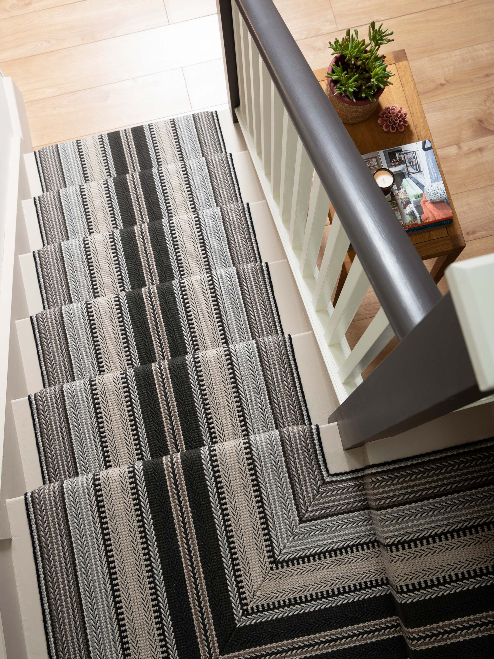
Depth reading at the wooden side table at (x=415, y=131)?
2.06 meters
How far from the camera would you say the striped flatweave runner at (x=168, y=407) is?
1.80 meters
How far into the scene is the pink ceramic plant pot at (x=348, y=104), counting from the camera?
1.99 meters
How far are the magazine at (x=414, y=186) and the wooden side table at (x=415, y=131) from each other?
0.18 meters
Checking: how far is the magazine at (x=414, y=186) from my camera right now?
1.99 meters
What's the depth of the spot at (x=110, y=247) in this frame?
2.05 meters
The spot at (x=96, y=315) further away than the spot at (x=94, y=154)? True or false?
False
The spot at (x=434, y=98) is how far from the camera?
2.50 meters
